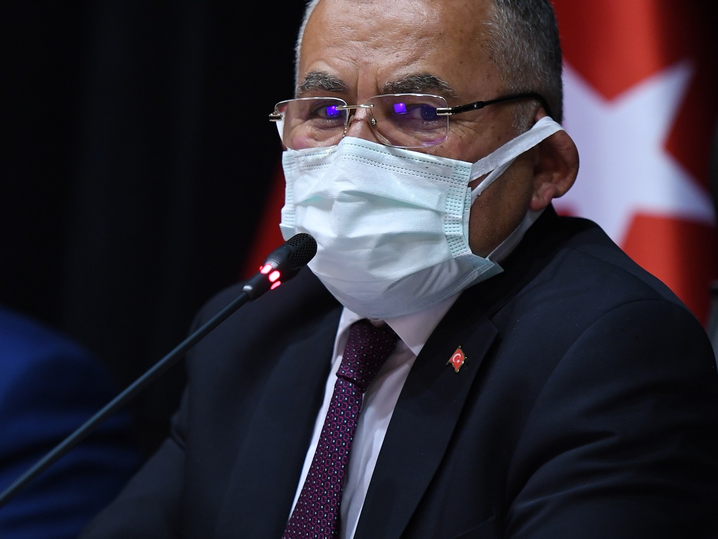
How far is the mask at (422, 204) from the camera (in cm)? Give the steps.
Edge pixels: (282, 159), (562, 128)
Real size ≈ 17.6 cm
Size in the image = √((562 - 282)² + (159 - 128)²) = 282 px
Focal length ≈ 5850 px
Depth = focal length × real size / size in the image = 5850 × 17.6 / 282 = 365.1 cm
